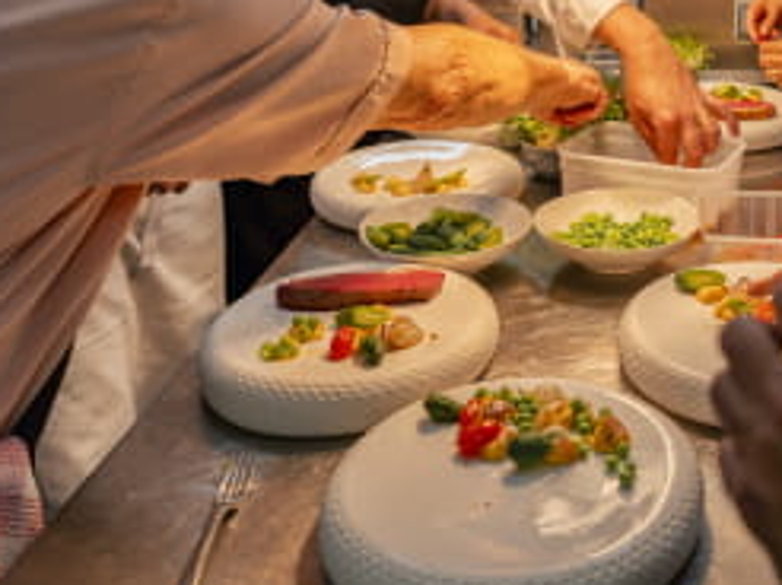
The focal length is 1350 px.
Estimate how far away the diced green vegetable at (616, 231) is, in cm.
195.1
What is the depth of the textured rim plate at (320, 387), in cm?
147.6
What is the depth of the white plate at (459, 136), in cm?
273.9
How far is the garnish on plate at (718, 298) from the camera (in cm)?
165.9
